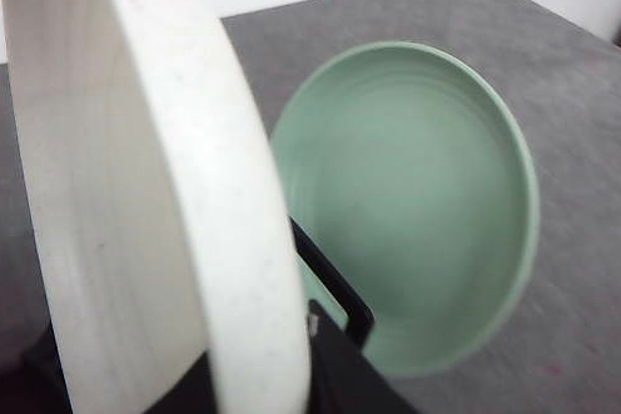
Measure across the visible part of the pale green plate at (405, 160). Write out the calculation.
Real size ≈ 19.5 cm
Edge pixels: (343, 53), (491, 334)
Size in pixels = √((491 - 343)² + (334 - 53)²) = 318 px
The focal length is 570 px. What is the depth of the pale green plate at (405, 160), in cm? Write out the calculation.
Distance from the camera = focal length · real size / size in pixels = 570 · 19.5 / 318 = 35.0 cm
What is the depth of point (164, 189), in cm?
16.5
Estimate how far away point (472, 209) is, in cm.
32.7
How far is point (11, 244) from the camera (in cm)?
42.8
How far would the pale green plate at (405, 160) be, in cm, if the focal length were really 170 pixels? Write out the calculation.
Distance from the camera = focal length · real size / size in pixels = 170 · 19.5 / 318 = 10.4 cm
